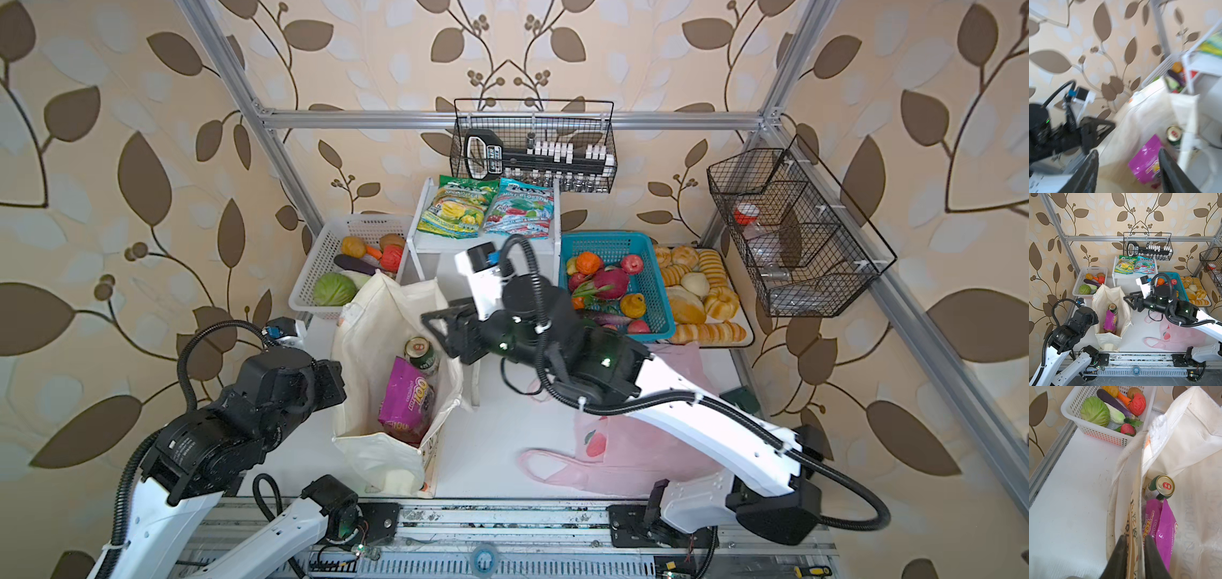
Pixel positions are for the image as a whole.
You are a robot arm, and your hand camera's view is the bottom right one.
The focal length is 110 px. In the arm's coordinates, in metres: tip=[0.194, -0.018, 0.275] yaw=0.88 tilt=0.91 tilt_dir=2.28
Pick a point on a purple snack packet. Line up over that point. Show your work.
Purple snack packet: at (1160, 525)
Going straight down, the gripper lands at: (1135, 543)
Error right in the image ≈ 0.079 m
Error up in the image ≈ 0.020 m
Image right, in the arm's axes = (cos(yaw), sin(yaw)) = (cos(0.88), sin(0.88)) = (0.637, 0.771)
Image up, in the arm's axes = (-sin(yaw), cos(yaw)) = (-0.771, 0.637)
Move = error right · image right + error up · image up = 0.079 · (0.637, 0.771) + 0.020 · (-0.771, 0.637) = (0.035, 0.074) m
New position = tip + move = (0.194, -0.018) + (0.035, 0.074) = (0.229, 0.056) m
Length of the move = √(0.035² + 0.074²) = 0.082 m
Lined up before moving (within 0.02 m)? 0.082 ≥ 0.02, so no
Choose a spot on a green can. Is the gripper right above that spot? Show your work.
Green can: at (1160, 488)
Going straight down, the gripper lands at: (1135, 543)
Error right in the image ≈ 0.103 m
Error up in the image ≈ 0.105 m
Image right, in the arm's axes = (cos(yaw), sin(yaw)) = (cos(0.88), sin(0.88)) = (0.637, 0.771)
Image up, in the arm's axes = (-sin(yaw), cos(yaw)) = (-0.771, 0.637)
Move = error right · image right + error up · image up = 0.103 · (0.637, 0.771) + 0.105 · (-0.771, 0.637) = (-0.015, 0.146) m
New position = tip + move = (0.194, -0.018) + (-0.015, 0.146) = (0.179, 0.128) m
Length of the move = √((-0.015)² + 0.146²) = 0.147 m
Lined up (within 0.02 m)? 0.147 ≥ 0.02, so no
